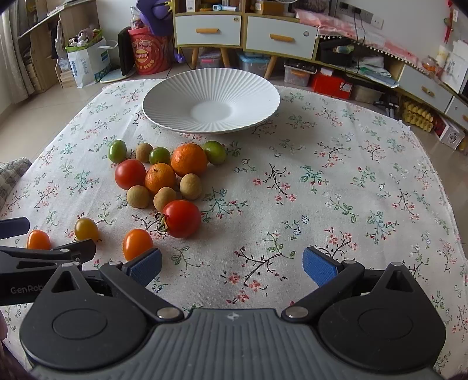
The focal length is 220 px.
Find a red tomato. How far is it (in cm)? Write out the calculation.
Pixel: (182, 214)
Opposite edges: (177, 200), (188, 236)
Size in the image = √((188 − 177)² + (236 − 200)²) = 38 px
True size ≈ 3.5 cm
Distance = focal length × true size ÷ size in the image = 220 × 3.5 ÷ 38 = 20.3 cm
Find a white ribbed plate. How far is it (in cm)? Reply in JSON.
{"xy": [204, 100], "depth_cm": 34.2}
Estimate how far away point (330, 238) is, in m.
0.21
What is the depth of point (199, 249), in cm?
20.2
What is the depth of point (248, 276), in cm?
19.0
